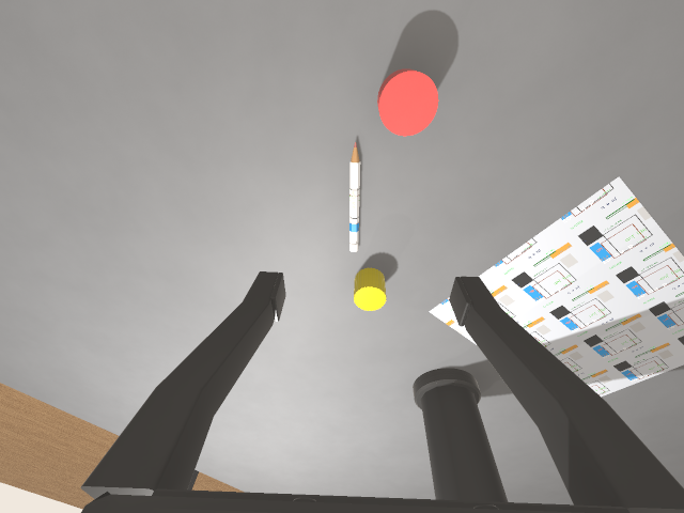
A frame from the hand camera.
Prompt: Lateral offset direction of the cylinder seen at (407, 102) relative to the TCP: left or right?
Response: right

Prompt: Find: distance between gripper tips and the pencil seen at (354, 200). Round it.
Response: approx. 14cm

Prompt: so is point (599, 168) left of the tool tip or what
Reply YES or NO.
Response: NO

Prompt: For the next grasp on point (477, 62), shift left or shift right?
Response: right

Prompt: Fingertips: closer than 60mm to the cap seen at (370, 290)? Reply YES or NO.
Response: NO

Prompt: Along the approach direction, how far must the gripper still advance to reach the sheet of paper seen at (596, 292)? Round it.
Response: approx. 14cm

